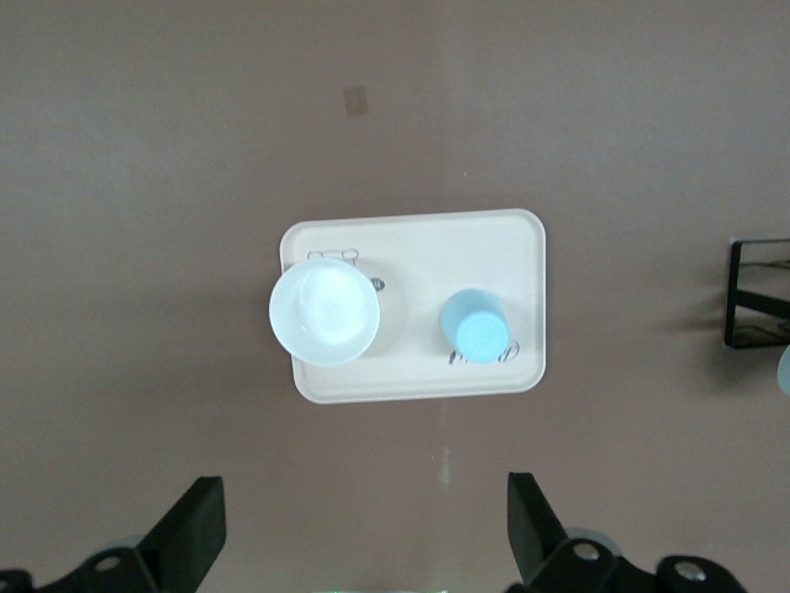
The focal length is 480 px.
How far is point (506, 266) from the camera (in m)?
0.561
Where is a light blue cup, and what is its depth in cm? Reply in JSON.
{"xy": [473, 320], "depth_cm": 48.5}
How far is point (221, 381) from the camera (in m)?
0.591
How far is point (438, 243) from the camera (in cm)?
55.6
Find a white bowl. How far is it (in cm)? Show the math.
Pixel: (325, 314)
Endpoints: (269, 311), (379, 311)
Size in the image = 379 - 269 = 110 px
True size: about 11.9 cm
Depth = focal length * true size / size in the image = 480 * 11.9 / 110 = 51.9 cm
